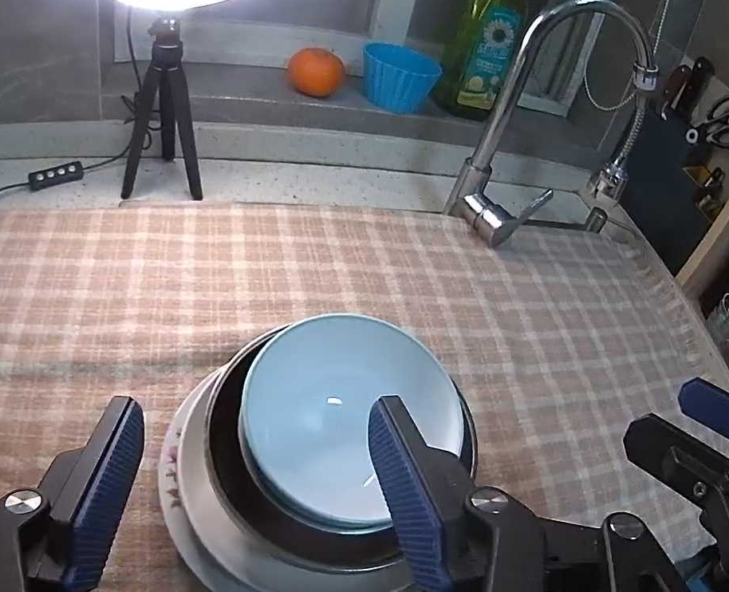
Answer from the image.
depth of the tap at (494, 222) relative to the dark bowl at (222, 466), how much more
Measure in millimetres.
331 mm
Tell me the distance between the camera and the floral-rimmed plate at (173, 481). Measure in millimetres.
268 mm
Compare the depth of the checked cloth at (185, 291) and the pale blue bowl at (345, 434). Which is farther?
The checked cloth
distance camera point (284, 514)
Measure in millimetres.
201 mm
